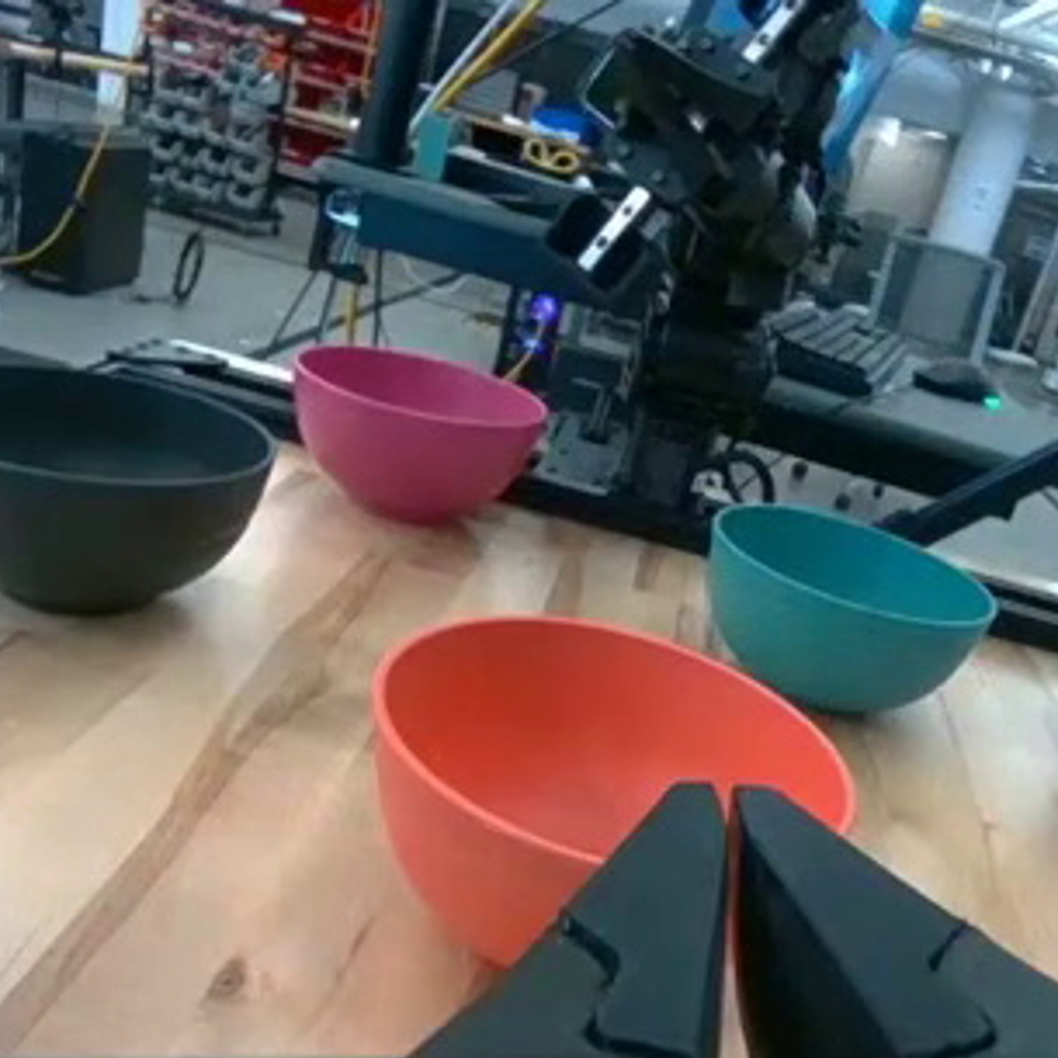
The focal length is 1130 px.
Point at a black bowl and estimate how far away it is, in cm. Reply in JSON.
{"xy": [39, 522], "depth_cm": 41.2}
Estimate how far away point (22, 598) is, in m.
0.439
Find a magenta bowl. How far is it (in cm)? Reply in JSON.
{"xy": [431, 473], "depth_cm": 58.1}
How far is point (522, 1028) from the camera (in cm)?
6.1
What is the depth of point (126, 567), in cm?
43.3
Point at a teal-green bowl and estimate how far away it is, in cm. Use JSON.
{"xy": [848, 629], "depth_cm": 49.9}
